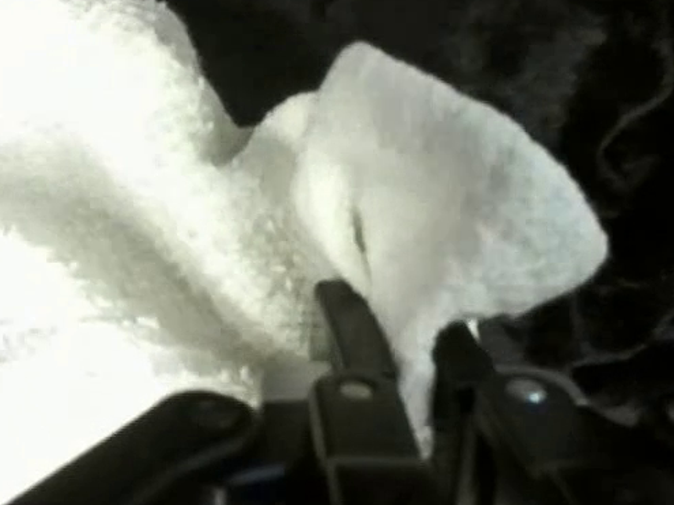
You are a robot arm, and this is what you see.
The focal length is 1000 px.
How far away does the spot at (244, 17) sit from the point where this was shot? Reply in plain English.
Looking through the camera, the spot at (244, 17) is about 254mm away.
How much extra depth does the spot at (477, 34) have over the spot at (8, 262)? Reply in plain English.
Relative to the camera, the spot at (477, 34) is deeper than the spot at (8, 262) by 95mm.
what is distance of the spot at (266, 426) to the camera
Reply in plain English.
From the lens, the spot at (266, 426) is about 127mm away.
